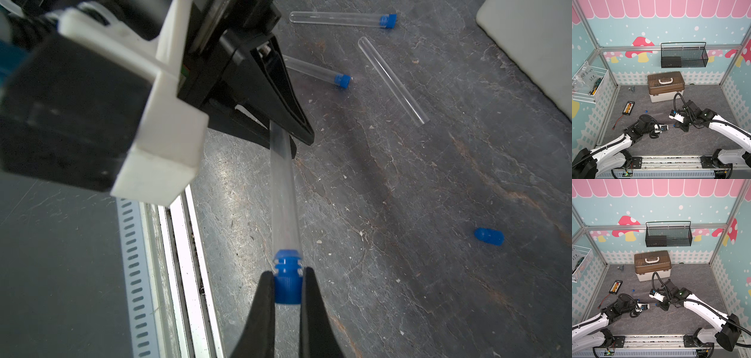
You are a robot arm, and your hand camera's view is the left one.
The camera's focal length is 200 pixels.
From where the fingers are now, what move reaches the empty tube located at (393,81)? Give all three directions. (in inches) Use a full sentence.
Answer:
The arm brings its fingertips to the empty tube located at (393,81) by translating the gripper 6.2 in right, 2.7 in up and 9.9 in forward.
How much should the claw move across and up or down to aim at the blue stopper located at (288,281) (inches)? Use a full sentence.
Answer:
For the TCP to aim directly at the blue stopper located at (288,281), the required in-plane correction is 0.1 in right and 0.4 in up.
Measure the sideways offset of the loose stopper located at (488,237) from the jaws. (in inches) Use a full sentence.
Answer:
The horizontal offset in the image from the tool tip to the loose stopper located at (488,237) is 9.3 in right.
Project the fingertip-to-loose stopper located at (488,237) vector onto the approach axis: how long is it (inches)? Use a full sentence.
Answer:
The gripper's remaining advance to be level with the loose stopper located at (488,237) is 4.5 in.
